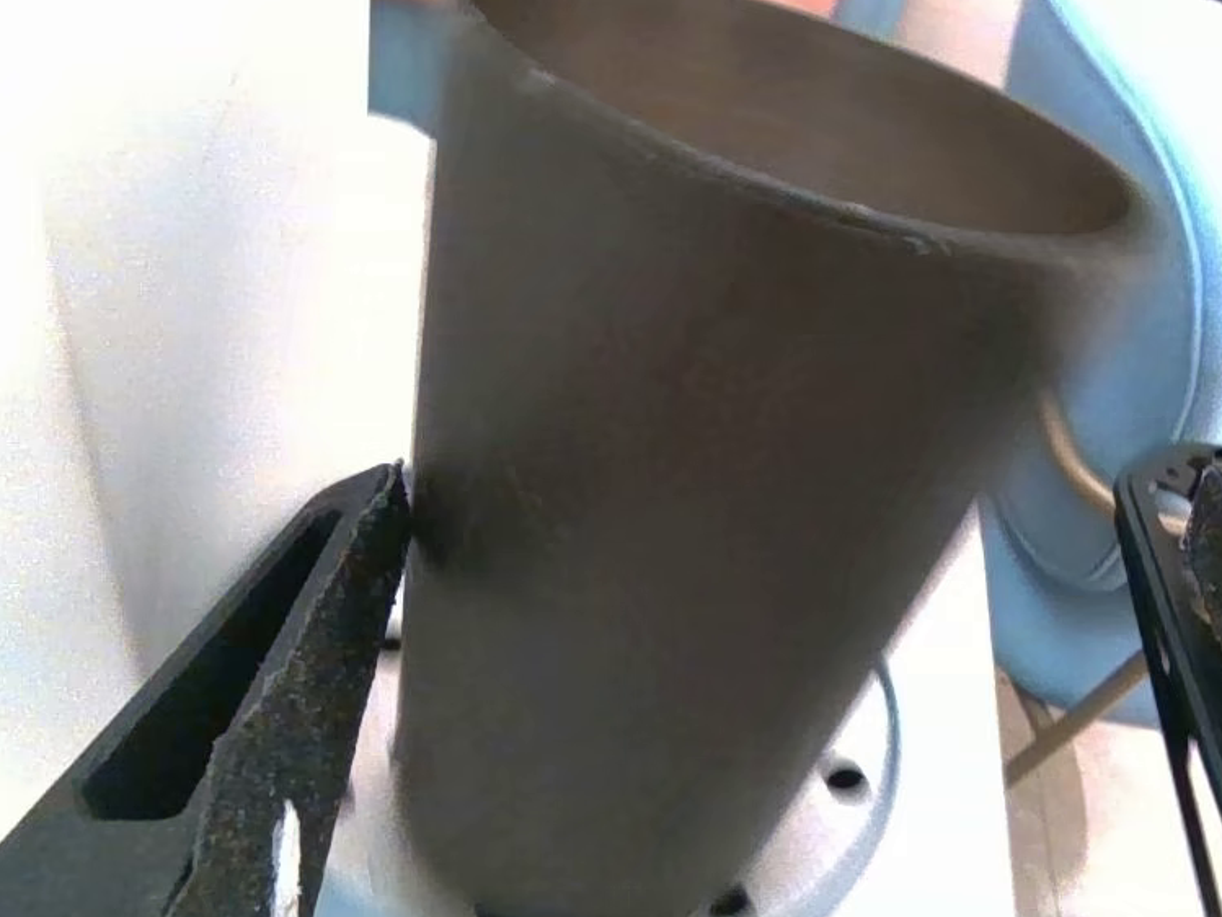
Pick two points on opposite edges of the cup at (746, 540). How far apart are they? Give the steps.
True span ≈ 13.0 cm
Edge pixels: (699, 912), (814, 17)
Span in pixels = √((814 − 699)² + (912 − 17)²) = 902 px
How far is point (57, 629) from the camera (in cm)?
14.7
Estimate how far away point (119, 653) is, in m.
0.160
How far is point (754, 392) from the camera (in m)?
0.100
